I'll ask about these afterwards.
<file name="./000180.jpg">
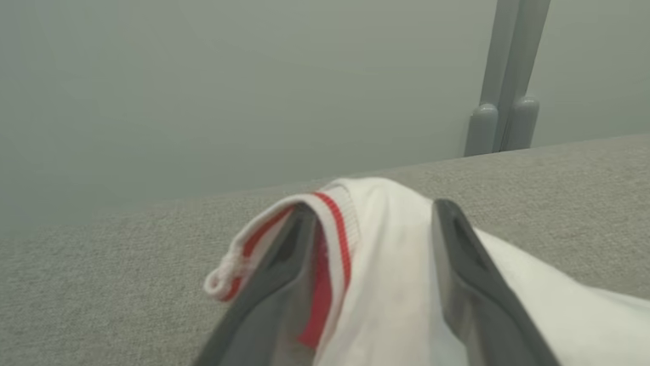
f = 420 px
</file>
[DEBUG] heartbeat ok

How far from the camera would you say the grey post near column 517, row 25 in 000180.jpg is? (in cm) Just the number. 49
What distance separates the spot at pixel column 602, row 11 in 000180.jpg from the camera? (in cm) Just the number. 49
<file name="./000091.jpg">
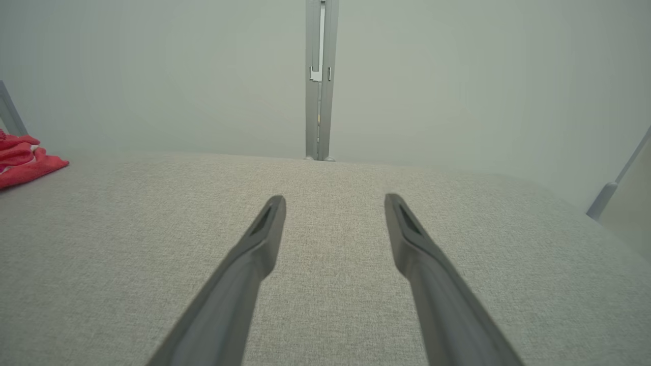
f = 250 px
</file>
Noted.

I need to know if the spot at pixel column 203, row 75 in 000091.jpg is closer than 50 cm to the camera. no
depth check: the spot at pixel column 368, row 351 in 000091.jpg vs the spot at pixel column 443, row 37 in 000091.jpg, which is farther spot at pixel column 443, row 37 in 000091.jpg
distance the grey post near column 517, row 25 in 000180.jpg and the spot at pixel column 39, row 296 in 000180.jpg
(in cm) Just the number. 53
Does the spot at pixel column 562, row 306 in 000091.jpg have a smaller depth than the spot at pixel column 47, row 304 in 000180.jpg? no
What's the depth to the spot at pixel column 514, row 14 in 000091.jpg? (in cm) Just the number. 59
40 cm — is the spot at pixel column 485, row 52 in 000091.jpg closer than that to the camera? no
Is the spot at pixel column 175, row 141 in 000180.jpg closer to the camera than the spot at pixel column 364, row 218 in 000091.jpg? no
